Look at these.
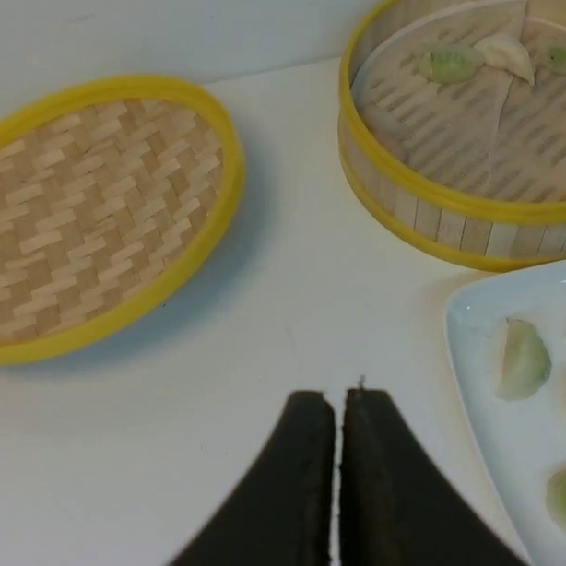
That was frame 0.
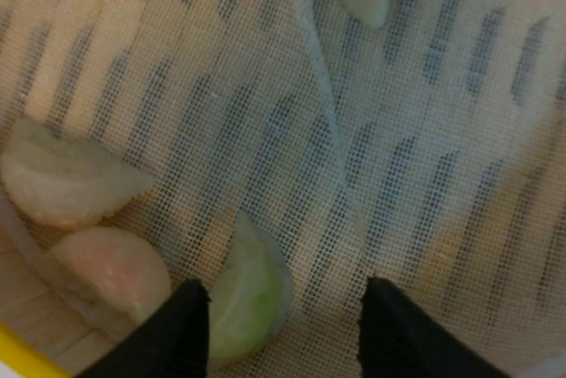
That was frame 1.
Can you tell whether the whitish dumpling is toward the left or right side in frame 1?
left
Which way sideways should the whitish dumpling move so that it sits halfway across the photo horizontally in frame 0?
left
